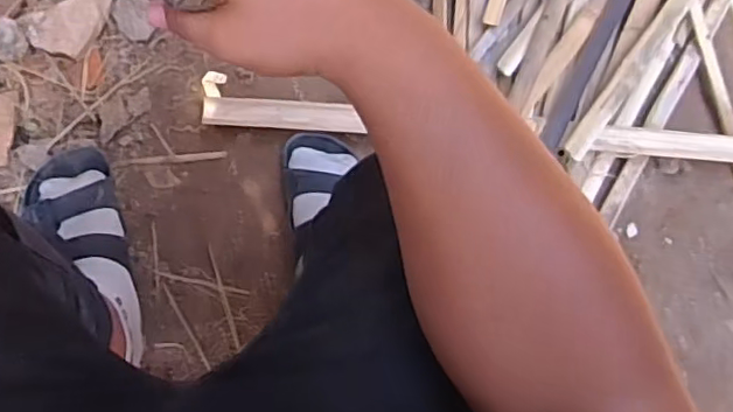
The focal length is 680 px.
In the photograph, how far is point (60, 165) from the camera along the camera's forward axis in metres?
0.771

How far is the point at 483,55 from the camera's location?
2.762 feet

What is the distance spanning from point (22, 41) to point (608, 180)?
74.3 centimetres

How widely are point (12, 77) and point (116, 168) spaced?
157 mm

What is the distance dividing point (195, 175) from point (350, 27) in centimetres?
55.4

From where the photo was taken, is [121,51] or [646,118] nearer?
[121,51]

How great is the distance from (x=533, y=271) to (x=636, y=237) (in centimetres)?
63.6

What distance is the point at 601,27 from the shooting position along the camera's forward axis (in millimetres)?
861

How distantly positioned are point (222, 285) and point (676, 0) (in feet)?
2.257

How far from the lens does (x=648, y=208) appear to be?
90.3 cm

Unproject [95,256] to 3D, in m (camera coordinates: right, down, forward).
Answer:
(-0.291, 0.053, 0.720)

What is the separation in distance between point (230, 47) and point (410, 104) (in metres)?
0.094

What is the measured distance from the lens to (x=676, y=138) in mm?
881

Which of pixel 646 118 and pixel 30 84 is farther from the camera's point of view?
pixel 646 118

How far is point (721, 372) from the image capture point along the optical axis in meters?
0.890

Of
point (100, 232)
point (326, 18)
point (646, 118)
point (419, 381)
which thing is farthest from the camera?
point (646, 118)

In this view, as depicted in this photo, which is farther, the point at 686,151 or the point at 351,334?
the point at 686,151

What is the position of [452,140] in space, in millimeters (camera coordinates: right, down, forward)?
(39, -31, 317)

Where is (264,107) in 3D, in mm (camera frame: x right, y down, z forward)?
(-124, -119, 813)

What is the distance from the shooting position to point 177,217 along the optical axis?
0.822 m

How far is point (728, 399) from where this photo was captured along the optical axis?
2.924 feet

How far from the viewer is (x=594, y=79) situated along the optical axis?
0.878 meters

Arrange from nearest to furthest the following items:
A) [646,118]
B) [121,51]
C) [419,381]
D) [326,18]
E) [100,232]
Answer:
[326,18] → [419,381] → [100,232] → [121,51] → [646,118]
